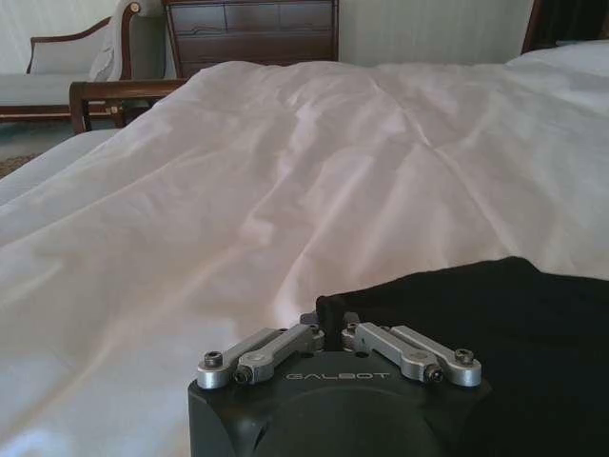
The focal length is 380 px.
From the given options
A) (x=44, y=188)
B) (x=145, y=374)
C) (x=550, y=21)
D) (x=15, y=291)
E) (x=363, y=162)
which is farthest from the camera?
(x=550, y=21)

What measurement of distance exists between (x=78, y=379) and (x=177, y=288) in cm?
8.5

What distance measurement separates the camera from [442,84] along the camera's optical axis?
2.918 feet

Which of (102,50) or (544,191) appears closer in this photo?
(544,191)

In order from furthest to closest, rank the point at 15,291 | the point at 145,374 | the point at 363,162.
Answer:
the point at 363,162, the point at 15,291, the point at 145,374

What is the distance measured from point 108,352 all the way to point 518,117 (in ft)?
2.239

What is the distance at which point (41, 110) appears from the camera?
8.240ft

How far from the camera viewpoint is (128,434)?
0.175 m

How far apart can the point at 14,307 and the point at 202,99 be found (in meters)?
0.673

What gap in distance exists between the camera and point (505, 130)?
0.572m

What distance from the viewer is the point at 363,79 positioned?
3.070ft

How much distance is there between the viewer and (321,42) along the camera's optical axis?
258.0cm

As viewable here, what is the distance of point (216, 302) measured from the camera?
0.841 feet

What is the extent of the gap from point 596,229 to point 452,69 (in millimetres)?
962

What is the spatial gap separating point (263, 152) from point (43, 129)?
3.187m

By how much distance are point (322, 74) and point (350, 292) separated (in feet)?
2.954

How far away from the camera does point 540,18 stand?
2852mm

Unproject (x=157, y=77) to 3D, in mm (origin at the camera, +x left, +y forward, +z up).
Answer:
(1122, 2813, 1176)

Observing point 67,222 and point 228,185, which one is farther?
point 228,185

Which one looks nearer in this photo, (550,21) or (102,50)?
(102,50)

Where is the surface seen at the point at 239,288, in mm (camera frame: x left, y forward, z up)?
(48, 272, -40)

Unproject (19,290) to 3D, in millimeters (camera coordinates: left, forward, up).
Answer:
(185, 241, -37)

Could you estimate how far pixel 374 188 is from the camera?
394 millimetres
